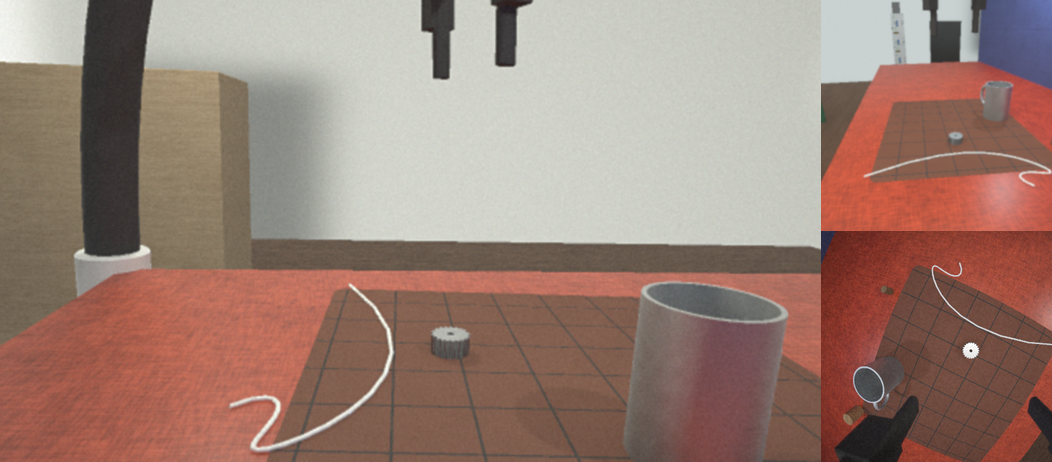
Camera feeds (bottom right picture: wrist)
Measured in 3D, the distance from the gear at column 969, row 352 to the mug at column 872, row 383 is 23.8 cm.
In the real scene, point column 963, row 362 and the cylinder at column 887, row 290 are separated by 23.6 cm, point to point.
The cylinder at column 887, row 290 sits 34.4 cm from the camera.
